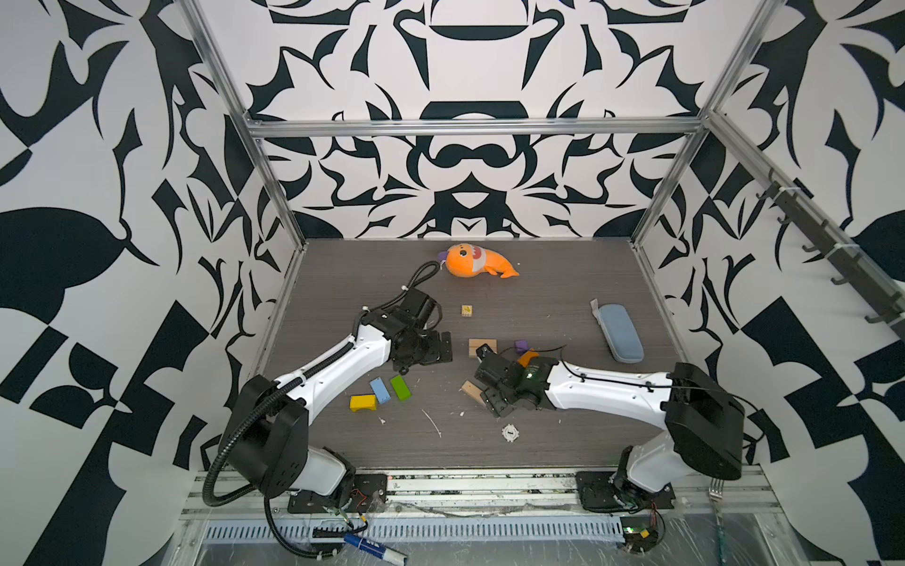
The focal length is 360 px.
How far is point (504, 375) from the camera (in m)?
0.653
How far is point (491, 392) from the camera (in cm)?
76.1
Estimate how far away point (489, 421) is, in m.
0.855
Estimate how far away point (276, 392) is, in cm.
43.1
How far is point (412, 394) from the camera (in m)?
0.886
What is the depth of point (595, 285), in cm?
112.7
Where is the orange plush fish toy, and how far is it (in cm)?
(460, 260), 107.3 cm
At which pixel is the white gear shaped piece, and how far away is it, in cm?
(510, 432), 83.3 cm
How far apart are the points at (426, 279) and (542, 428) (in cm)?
44.8
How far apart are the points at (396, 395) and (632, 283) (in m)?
0.798
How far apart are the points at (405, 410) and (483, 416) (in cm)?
19.1
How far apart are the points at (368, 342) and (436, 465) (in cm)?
40.3
